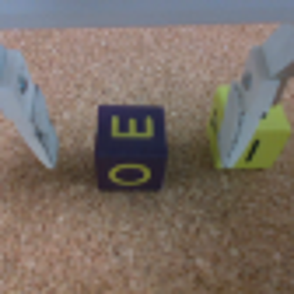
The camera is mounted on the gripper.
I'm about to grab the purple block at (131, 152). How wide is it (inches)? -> About 1.3 in.
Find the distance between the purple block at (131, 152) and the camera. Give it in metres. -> About 0.177 m.
